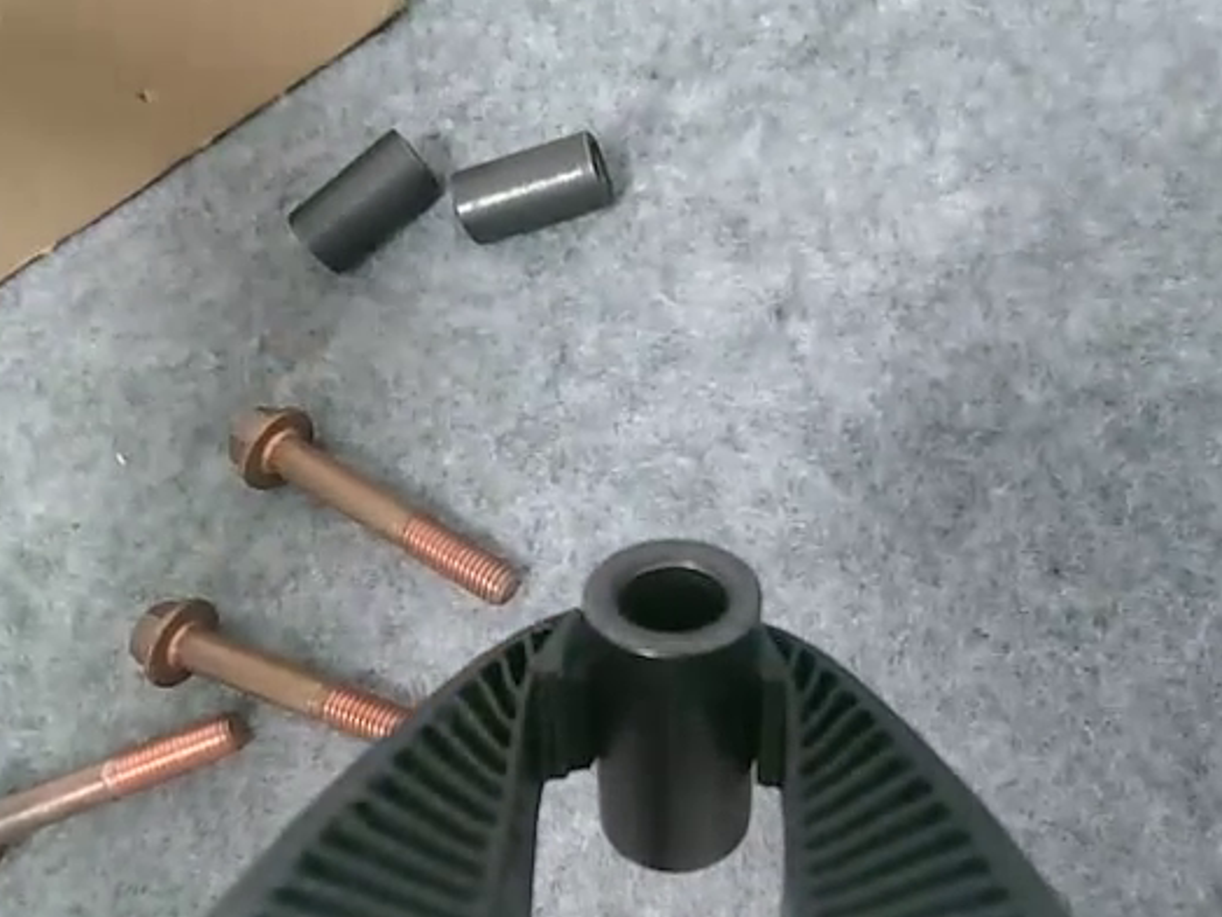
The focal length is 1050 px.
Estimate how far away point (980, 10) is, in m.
0.25
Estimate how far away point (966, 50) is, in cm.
24.9
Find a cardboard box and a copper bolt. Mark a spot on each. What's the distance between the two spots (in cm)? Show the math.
Cardboard box: at (129, 38), depth ≈ 24.4 cm
Copper bolt: at (274, 451), depth ≈ 24.1 cm
Offset across the image ≈ 10.2 cm
Depth offset = 24.4 − 24.1 = 0.3 cm
Straight-line distance = √(offset across the image² + depth offset²) = √(10.2² + 0.3²) = 10.2 cm
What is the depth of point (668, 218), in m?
0.25
